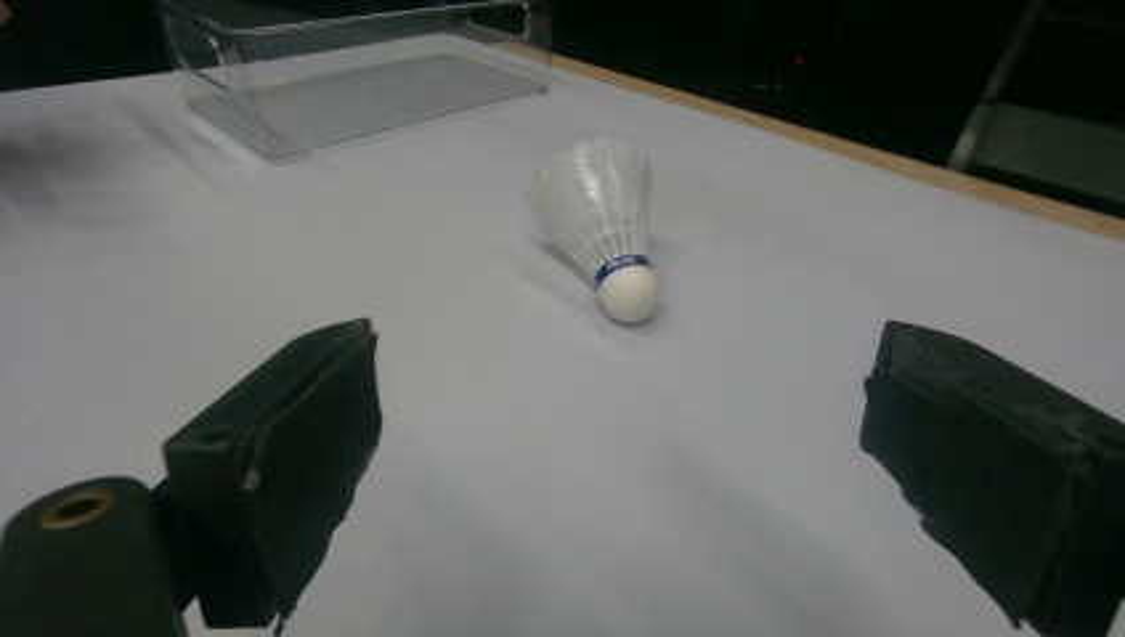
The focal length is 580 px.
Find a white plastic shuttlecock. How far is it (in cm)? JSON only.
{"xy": [593, 187], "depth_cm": 25.4}
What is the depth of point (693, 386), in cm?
22.1
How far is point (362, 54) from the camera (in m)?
0.367
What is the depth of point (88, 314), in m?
0.238
